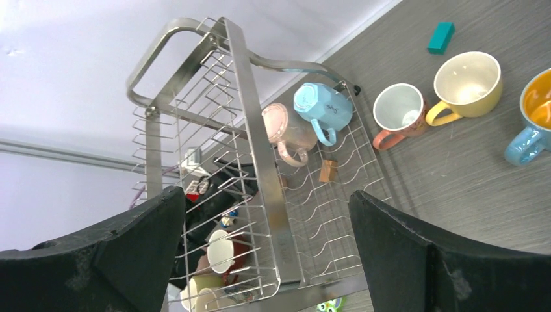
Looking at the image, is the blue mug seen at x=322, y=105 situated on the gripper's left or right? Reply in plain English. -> Horizontally, the blue mug seen at x=322, y=105 is offset from the gripper to the right.
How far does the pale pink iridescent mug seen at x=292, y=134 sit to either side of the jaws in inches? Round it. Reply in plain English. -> The lateral offset of the pale pink iridescent mug seen at x=292, y=134 from the gripper fingertips is 2 inches to the right.
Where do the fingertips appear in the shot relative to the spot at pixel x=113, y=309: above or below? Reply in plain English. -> The fingertips appear above the spot at pixel x=113, y=309 in the shot.
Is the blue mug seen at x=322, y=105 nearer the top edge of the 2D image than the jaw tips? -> Yes.
